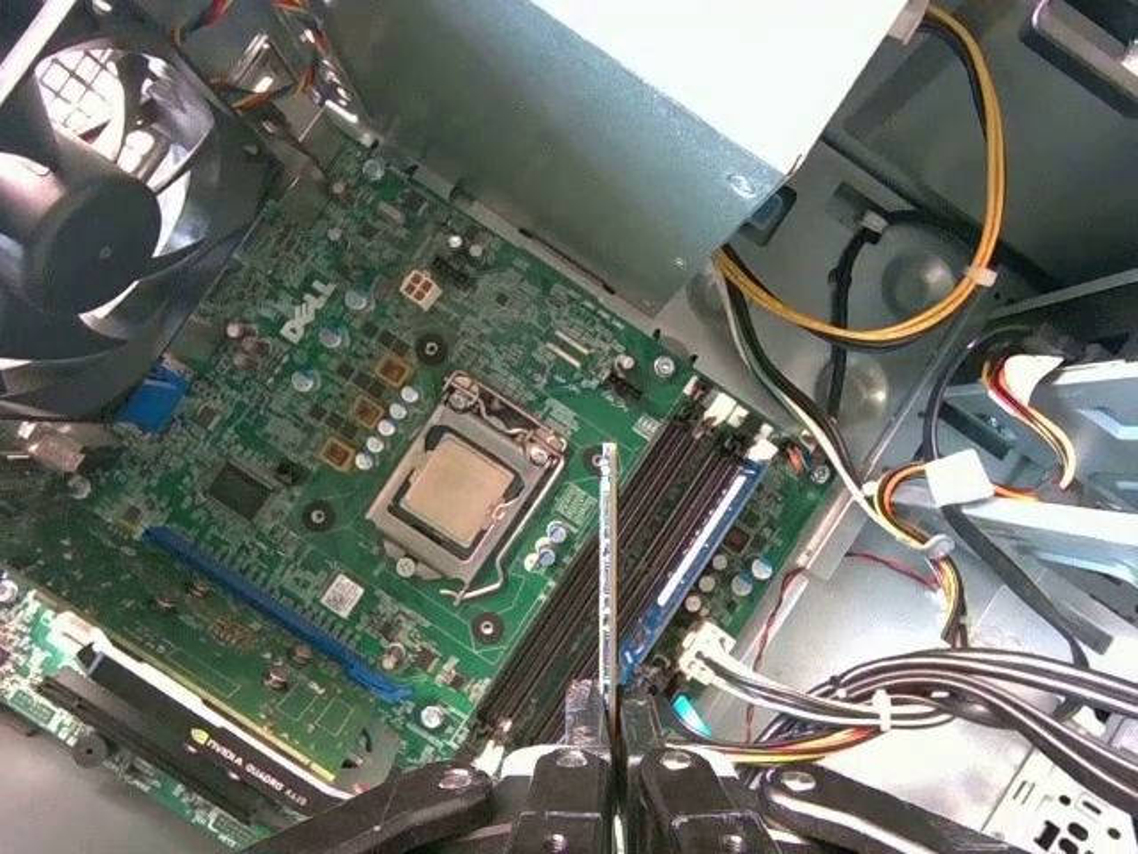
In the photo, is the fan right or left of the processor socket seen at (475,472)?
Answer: Left
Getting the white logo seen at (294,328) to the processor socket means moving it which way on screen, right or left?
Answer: Right
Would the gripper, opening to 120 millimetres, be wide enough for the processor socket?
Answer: Yes
